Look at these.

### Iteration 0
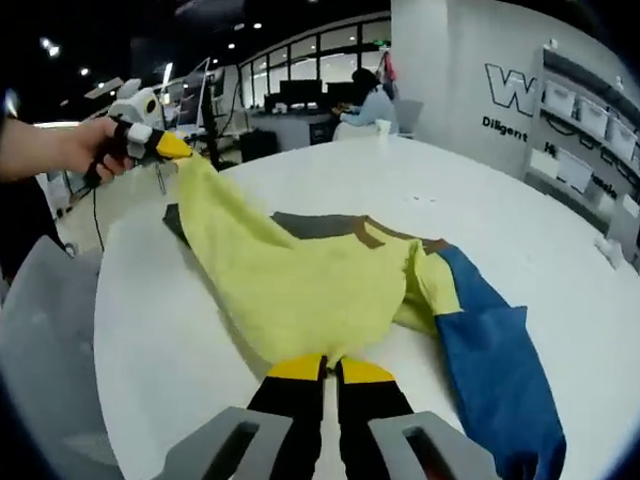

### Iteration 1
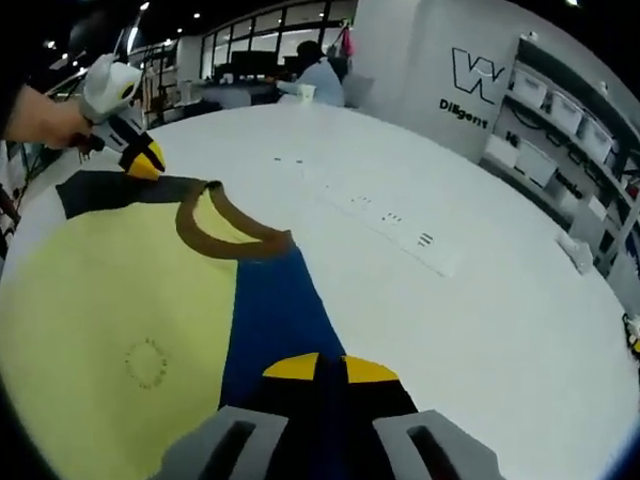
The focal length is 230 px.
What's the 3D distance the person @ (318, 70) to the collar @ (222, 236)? 1958 millimetres.
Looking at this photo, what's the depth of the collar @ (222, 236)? 181 millimetres.
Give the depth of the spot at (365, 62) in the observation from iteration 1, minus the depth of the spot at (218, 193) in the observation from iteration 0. 1558 millimetres.
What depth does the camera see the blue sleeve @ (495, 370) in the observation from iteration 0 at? 135 millimetres.
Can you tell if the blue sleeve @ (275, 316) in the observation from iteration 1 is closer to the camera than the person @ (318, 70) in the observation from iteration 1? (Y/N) Y.
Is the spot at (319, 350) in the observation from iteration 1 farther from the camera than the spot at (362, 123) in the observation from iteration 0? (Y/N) N.
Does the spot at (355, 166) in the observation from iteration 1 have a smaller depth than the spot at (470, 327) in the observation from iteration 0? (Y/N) N.
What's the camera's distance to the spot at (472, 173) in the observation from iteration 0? 575 millimetres.
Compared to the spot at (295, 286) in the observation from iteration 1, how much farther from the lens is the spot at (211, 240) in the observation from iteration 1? 27 millimetres.
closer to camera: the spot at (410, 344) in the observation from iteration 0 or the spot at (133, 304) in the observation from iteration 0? The spot at (410, 344) in the observation from iteration 0.
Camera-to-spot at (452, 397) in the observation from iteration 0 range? 131 millimetres.
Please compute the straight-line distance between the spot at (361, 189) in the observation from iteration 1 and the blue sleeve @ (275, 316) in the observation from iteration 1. 203 millimetres.
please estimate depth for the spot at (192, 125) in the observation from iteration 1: 461 millimetres.
